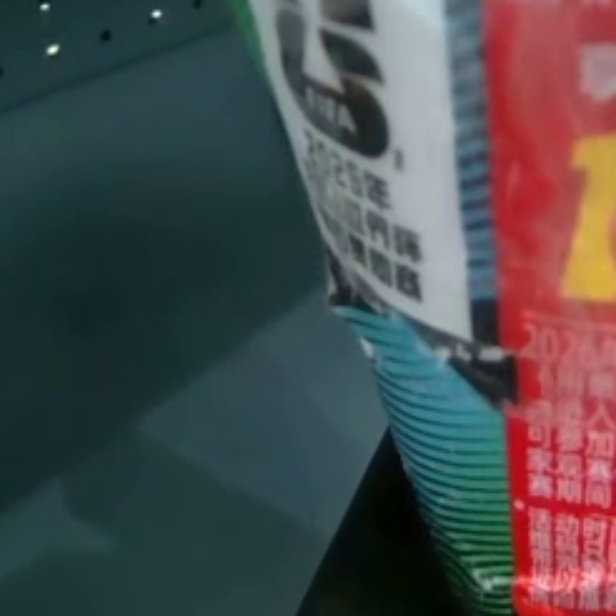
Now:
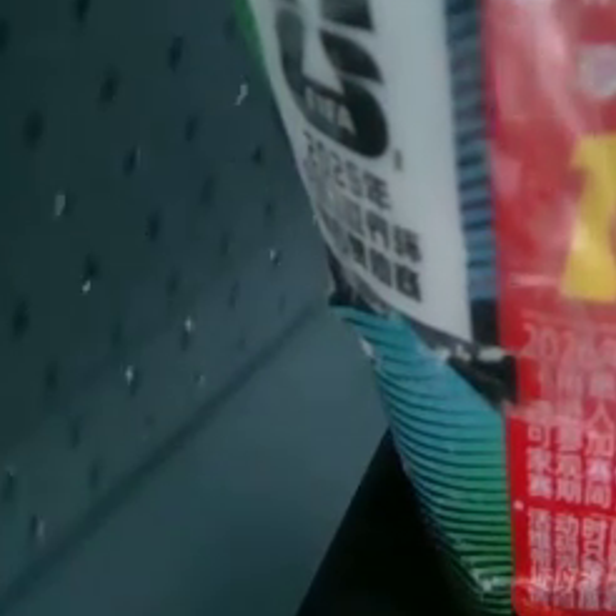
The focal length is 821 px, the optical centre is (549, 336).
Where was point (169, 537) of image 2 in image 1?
[55, 136]
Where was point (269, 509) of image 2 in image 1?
[146, 141]
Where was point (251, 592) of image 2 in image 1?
[112, 190]
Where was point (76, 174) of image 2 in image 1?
out of view
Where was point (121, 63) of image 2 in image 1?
out of view
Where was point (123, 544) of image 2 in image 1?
[15, 130]
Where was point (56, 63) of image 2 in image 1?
out of view
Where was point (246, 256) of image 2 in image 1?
out of view
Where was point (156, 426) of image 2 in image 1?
[65, 49]
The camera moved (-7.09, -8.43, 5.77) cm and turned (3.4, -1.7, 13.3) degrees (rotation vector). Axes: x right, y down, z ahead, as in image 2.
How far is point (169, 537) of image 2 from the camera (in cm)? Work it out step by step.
Match in image 1: (55, 136)
Lens distortion: small
Without the rotation = (55, 136) rotated by (-3.4, 1.7, -13.3) degrees = (65, 302)
Parallax in y = 302 − 537 = -235 px
Pixels from centre = 302 − 336 = -34 px
Depth = (focal length × move down − pixels from centre × move ahead) ÷ parallax = (821 × (-8.43) − (-34) × 5.77) ÷ (-235) = (-6921.03 − (-196.18)) ÷ (-235) = -6724.85 ÷ (-235) = 28.6 cm
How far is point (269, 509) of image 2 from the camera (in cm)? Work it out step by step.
Match in image 1: (146, 141)
Lens distortion: small
Without the rotation = (146, 141) rotated by (-3.4, 1.7, -13.3) degrees = (151, 286)
Parallax in y = 286 − 509 = -223 px
Pixels from centre = 286 − 336 = -50 px
Depth = (focal length × move down − pixels from centre × move ahead) ÷ parallax = (821 × (-8.43) − (-50) × 5.77) ÷ (-223) = (-6921.03 − (-288.5)) ÷ (-223) = -6632.53 ÷ (-223) = 29.7 cm
